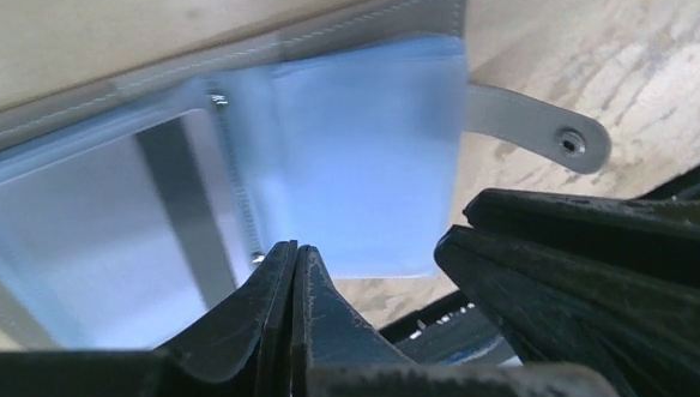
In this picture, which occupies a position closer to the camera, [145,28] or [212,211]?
[145,28]

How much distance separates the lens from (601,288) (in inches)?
4.05

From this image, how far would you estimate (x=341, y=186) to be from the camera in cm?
16.1

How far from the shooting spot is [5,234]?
0.441 ft

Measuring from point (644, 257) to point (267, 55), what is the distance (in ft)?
0.332

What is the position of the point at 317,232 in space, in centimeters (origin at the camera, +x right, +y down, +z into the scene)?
(-1.1, 1.1, 17.3)

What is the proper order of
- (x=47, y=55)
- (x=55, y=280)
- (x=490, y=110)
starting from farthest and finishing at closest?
(x=490, y=110) → (x=55, y=280) → (x=47, y=55)

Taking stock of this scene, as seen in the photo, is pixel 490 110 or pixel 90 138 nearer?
pixel 90 138

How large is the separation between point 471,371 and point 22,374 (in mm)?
28

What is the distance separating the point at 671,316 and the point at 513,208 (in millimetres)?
44

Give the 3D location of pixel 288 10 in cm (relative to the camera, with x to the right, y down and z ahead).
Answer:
(-1.6, -4.9, 13.1)

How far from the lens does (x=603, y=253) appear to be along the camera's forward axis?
0.119 metres

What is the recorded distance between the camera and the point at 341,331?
8.4cm

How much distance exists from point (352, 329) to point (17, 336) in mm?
135

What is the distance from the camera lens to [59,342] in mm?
171

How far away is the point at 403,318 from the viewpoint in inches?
11.54

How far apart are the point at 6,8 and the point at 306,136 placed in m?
0.079

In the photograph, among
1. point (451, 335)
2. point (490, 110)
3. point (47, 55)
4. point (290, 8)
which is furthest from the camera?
point (451, 335)

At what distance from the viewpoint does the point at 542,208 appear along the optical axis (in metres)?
0.125

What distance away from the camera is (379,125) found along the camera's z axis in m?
0.147

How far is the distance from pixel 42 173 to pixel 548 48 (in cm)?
17.3

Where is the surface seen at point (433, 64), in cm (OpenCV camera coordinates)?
(2.2, -3.6, 13.8)

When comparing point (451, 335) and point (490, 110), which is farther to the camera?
point (451, 335)
